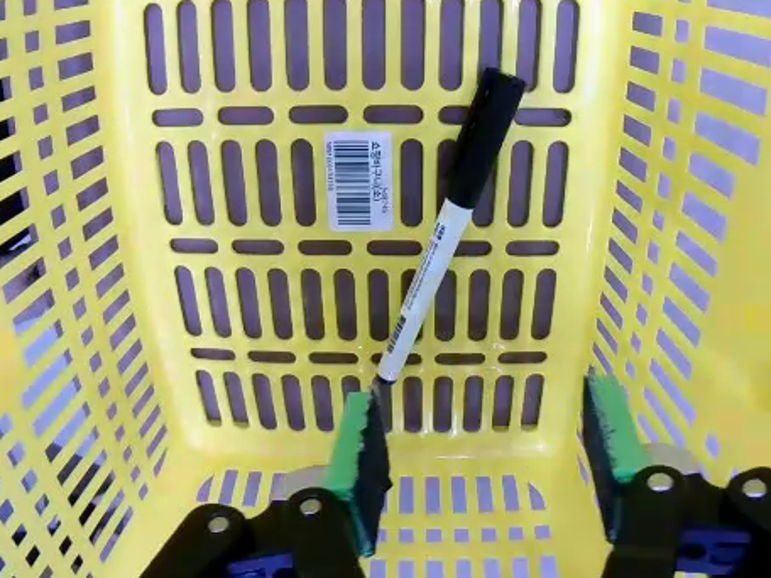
[request] How far from the camera would you say the black cap is, in cm? Format: JSON
[reply] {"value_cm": 20.5}
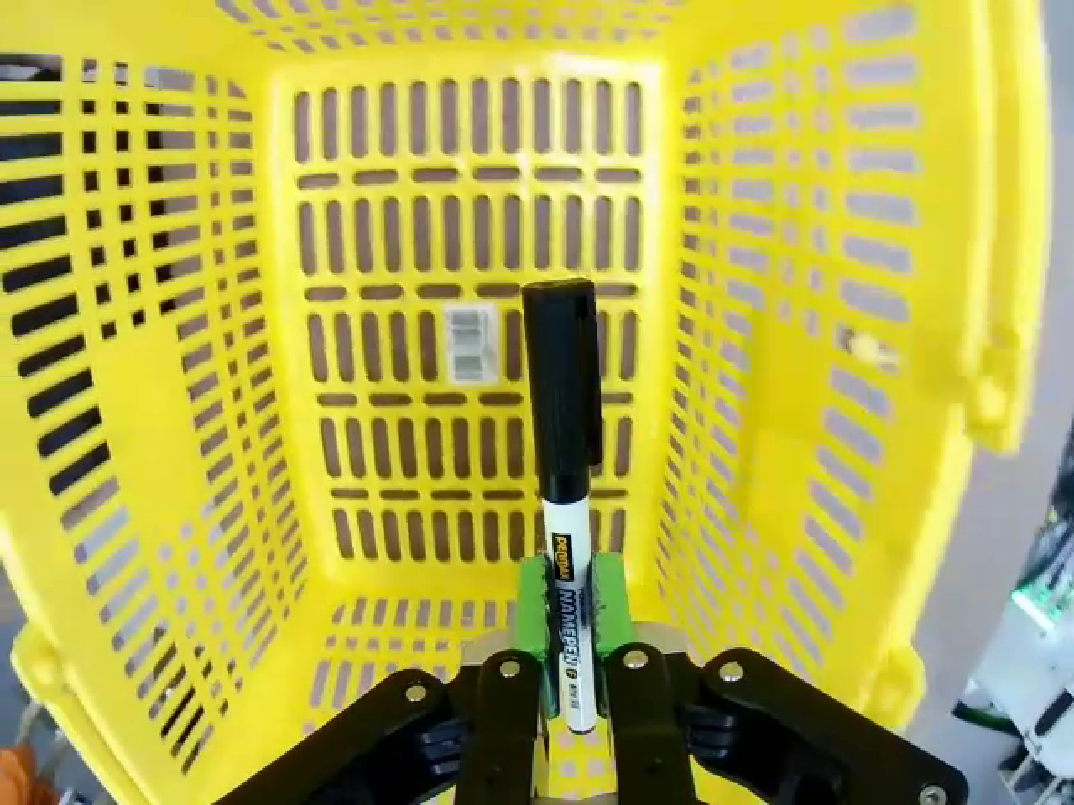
[request] How far from the camera would you say the barcode sticker is, in cm? Format: JSON
[reply] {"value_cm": 28.0}
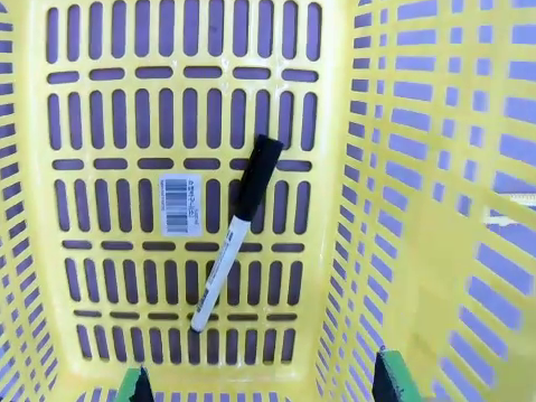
[request] How far from the camera would you say the barcode sticker is, in cm? Format: JSON
[reply] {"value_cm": 23.8}
